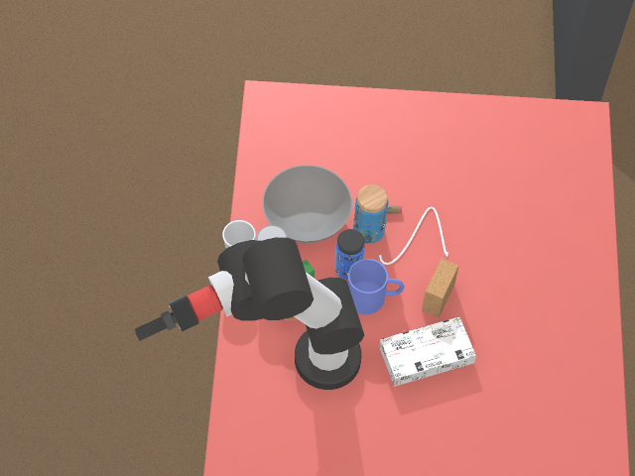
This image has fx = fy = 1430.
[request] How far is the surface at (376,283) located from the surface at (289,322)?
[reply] approximately 0.21 meters
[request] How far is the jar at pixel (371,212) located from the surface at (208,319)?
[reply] approximately 0.98 meters
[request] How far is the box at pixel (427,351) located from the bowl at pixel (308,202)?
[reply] approximately 0.45 meters
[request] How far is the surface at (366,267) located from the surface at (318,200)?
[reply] approximately 0.23 meters
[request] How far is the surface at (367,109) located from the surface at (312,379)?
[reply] approximately 0.70 meters
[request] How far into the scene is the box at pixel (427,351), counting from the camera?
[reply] approximately 2.91 meters
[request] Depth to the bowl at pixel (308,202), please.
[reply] approximately 3.12 meters
